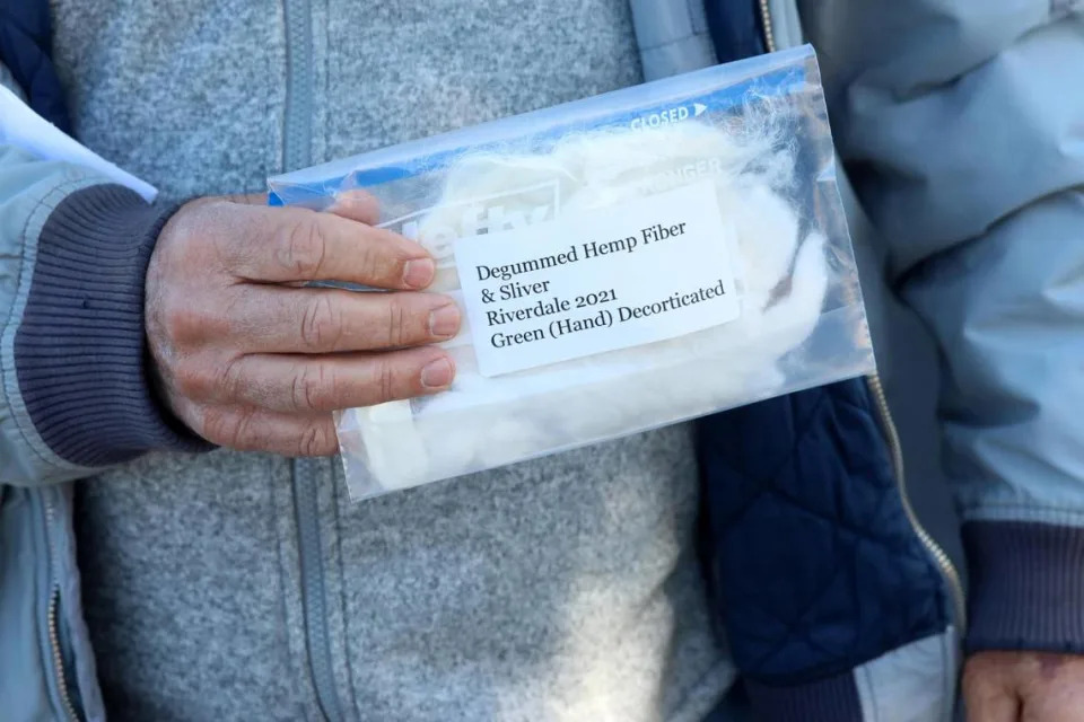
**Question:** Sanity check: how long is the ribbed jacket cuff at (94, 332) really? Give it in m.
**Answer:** about 0.111 m

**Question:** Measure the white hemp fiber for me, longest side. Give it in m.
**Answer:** about 0.189 m

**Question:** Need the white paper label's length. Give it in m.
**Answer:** about 0.097 m

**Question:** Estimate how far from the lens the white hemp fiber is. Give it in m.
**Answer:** about 0.481 m

